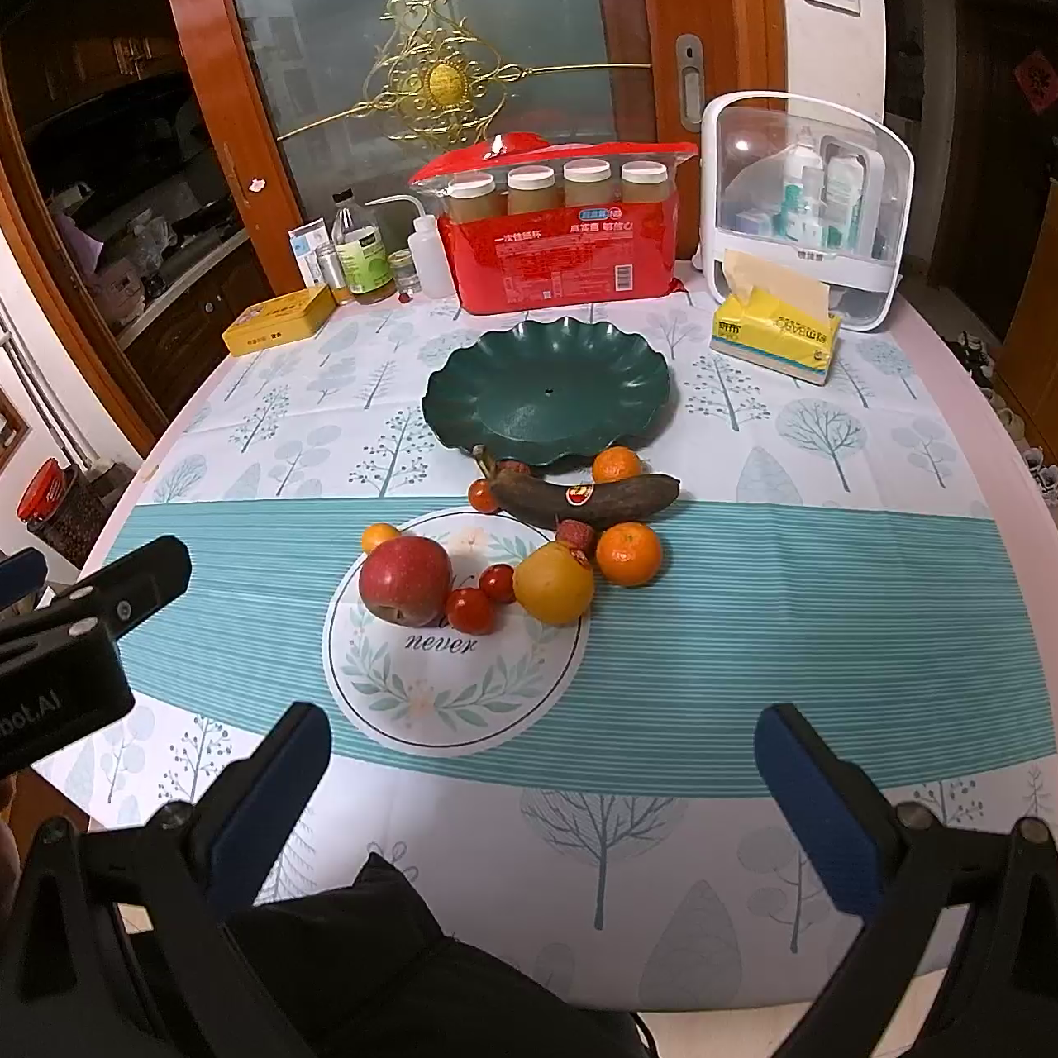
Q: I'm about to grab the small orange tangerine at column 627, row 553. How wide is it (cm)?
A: 4.5 cm
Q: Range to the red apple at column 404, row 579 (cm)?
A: 31.6 cm
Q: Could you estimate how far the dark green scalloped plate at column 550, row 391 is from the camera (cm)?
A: 48.4 cm
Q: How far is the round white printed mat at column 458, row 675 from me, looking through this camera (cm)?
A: 33.3 cm
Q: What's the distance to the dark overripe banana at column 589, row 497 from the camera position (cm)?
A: 36.4 cm
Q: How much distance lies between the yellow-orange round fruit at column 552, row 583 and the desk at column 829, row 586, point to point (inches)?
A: 8.2 in
